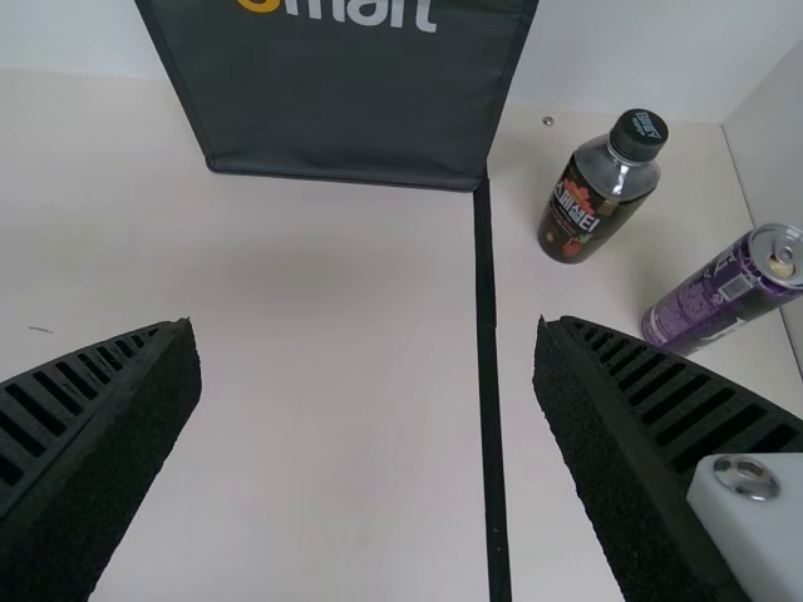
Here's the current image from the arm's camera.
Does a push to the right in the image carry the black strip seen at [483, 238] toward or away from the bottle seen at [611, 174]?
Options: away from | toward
toward
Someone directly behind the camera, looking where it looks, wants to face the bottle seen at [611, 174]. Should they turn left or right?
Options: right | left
right
